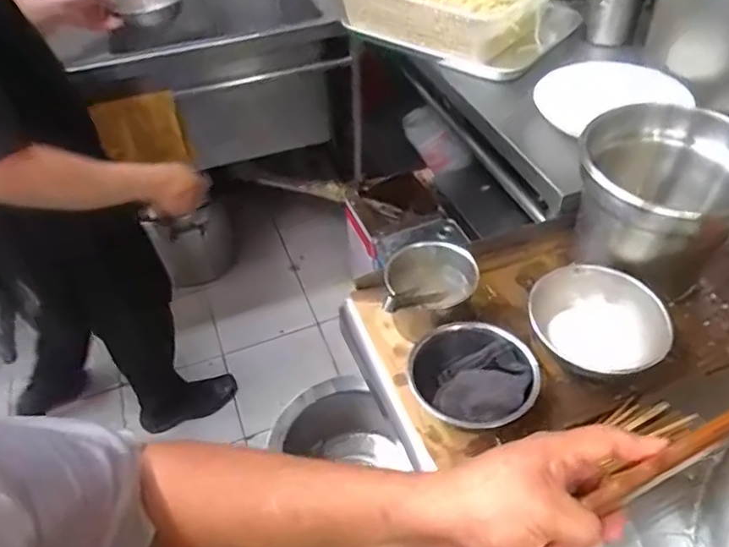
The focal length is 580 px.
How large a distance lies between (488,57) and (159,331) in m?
1.151

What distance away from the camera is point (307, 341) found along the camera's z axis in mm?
1776

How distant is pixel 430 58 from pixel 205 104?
0.586m

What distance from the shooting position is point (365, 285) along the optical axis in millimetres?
861

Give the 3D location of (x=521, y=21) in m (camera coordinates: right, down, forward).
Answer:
(0.308, -0.493, 1.142)

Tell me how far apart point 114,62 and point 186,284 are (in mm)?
758

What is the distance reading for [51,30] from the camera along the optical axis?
4.048 ft

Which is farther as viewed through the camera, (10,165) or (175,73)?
(175,73)

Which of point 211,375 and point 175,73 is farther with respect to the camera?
point 211,375

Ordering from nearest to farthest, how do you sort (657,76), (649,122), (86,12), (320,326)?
(649,122) < (657,76) < (86,12) < (320,326)

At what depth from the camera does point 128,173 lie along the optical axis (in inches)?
36.97

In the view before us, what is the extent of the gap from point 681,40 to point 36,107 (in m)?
1.176

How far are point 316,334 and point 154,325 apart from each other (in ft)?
1.540

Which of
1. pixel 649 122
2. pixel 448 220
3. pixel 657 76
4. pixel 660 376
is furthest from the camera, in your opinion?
pixel 448 220

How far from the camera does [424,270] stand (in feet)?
2.666

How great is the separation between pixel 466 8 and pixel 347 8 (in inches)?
10.51

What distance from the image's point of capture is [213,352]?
172.9cm

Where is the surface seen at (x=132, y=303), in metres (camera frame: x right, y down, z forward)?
(-0.653, 0.086, 1.644)

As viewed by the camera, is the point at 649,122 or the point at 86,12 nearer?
the point at 649,122

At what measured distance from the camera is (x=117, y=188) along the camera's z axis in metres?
0.948

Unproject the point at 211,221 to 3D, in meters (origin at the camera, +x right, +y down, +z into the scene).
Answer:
(-0.456, -0.156, 1.747)

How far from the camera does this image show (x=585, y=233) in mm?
835

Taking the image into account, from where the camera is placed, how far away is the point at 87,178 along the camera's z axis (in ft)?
2.977
